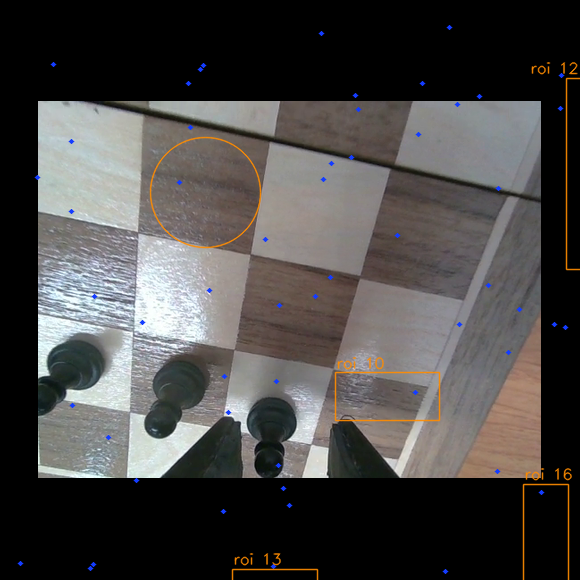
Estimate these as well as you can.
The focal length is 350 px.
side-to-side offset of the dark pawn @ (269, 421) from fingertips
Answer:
Approximately 6 millimetres left.
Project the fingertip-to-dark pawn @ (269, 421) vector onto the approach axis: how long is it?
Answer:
10 millimetres in the pointing direction.
